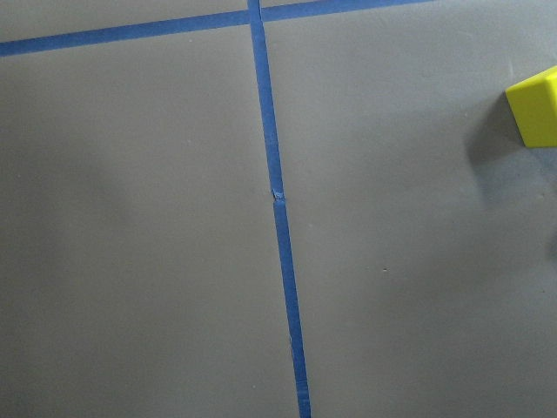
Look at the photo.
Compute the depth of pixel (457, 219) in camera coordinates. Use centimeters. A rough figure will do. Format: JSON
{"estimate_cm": 32}
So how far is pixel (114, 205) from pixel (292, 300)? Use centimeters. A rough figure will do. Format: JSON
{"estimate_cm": 16}
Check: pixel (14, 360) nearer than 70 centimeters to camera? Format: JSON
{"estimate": true}
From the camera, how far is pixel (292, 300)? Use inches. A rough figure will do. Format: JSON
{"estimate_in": 13}
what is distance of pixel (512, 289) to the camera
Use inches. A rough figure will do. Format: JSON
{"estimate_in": 13}
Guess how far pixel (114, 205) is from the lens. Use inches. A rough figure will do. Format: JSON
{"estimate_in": 12}
